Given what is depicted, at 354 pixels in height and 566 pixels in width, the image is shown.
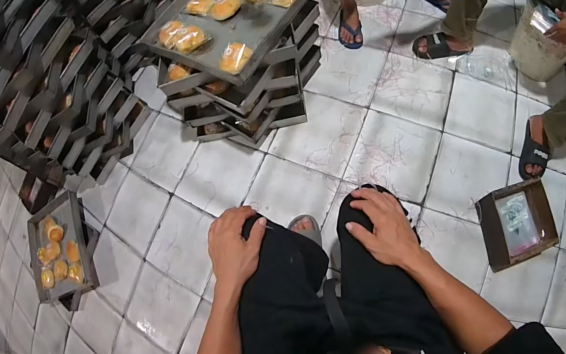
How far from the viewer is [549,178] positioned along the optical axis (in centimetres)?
85.9

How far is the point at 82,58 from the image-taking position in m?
0.886

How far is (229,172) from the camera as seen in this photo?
118.6 cm

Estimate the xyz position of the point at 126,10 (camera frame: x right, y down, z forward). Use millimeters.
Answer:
(-758, -738, 1141)

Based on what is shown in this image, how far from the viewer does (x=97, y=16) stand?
1049mm

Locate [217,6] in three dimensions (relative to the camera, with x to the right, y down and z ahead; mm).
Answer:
(-216, -521, 840)

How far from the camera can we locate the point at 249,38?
823 mm

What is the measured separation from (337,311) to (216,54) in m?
0.751

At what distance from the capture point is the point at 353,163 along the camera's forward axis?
107.5cm

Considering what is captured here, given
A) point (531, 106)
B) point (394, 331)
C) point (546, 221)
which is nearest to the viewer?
point (394, 331)

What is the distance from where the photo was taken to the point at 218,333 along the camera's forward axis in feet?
1.440

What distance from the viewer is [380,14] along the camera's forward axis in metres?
1.251

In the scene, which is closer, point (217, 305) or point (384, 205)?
point (217, 305)

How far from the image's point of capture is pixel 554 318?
2.176ft

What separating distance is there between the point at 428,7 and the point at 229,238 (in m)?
1.434

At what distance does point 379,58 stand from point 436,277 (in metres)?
1.011

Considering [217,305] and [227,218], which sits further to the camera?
[227,218]

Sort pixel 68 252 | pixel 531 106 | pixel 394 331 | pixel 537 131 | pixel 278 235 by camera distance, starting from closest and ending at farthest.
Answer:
pixel 394 331
pixel 278 235
pixel 537 131
pixel 531 106
pixel 68 252

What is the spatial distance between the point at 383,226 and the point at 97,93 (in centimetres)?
115.0

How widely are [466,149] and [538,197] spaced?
33.6cm

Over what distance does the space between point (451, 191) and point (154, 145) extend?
48.41 inches

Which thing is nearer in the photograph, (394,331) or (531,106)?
(394,331)

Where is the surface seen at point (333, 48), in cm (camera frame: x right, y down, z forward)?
(21.7, -55.9, 124.5)
